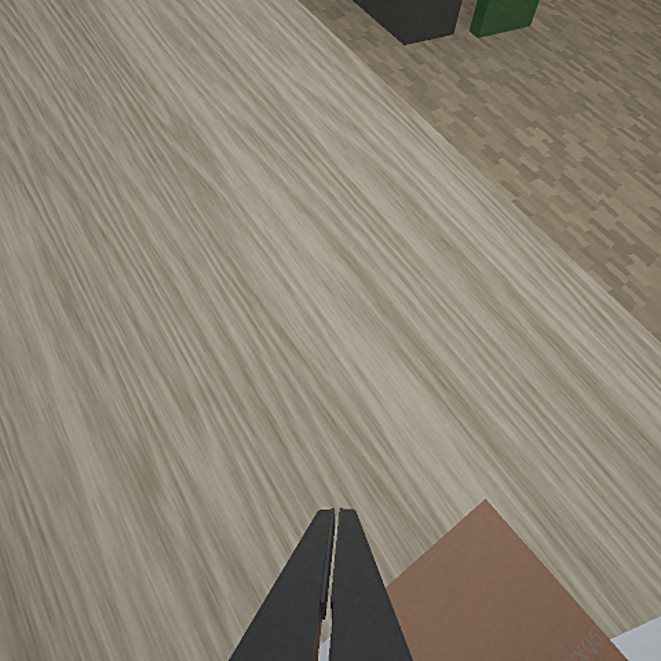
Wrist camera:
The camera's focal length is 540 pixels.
How far the fingers are from the point at <181, 314>? (in millimeters) A rough figure will do.
Answer: 160 mm.
What left-right and up-down translation of the end effector aligns it with the point at <40, 137>, leaving depth alone? (in millimeters) A rough figure will do.
Answer: Left by 177 mm, up by 68 mm.
Tell me how far the end effector's fingertips are from the point at <37, 203>. (in millimeters) A rough figure will do.
Answer: 246 mm.
How far is the point at <40, 137> from where the picture was taken? (in millimeters) A rough figure will do.
Answer: 299 mm.
